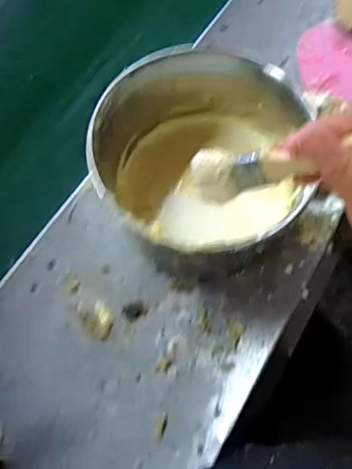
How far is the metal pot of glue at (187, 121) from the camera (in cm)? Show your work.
Endpoints: (191, 45), (191, 276)
Actual span ≈ 20.0 cm
Span in pixels = 276 − 45 = 231 px
Focal length ≈ 480 px
Distance = focal length × actual span / span in pixels = 480 × 20.0 / 231 = 41.6 cm
